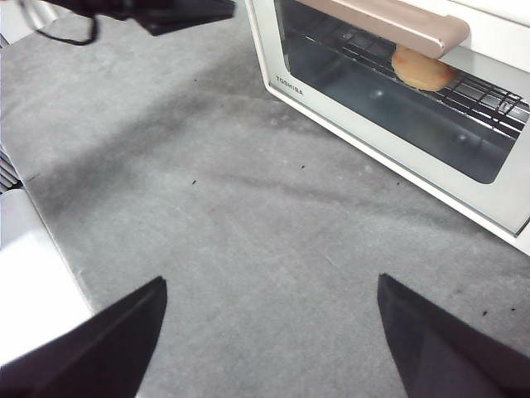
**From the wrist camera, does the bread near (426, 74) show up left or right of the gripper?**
right

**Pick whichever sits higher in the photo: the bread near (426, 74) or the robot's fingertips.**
the bread near (426, 74)

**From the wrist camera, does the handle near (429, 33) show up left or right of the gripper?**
right

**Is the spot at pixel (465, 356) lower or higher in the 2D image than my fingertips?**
lower

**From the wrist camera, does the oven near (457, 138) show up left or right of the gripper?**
right

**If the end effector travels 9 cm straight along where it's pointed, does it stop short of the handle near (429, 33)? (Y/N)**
Y

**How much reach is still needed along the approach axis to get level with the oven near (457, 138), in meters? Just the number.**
0.203

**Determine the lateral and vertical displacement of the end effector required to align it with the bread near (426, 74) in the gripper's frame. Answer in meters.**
0.116 to the right; 0.057 up

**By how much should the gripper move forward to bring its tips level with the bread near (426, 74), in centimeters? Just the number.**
19.4

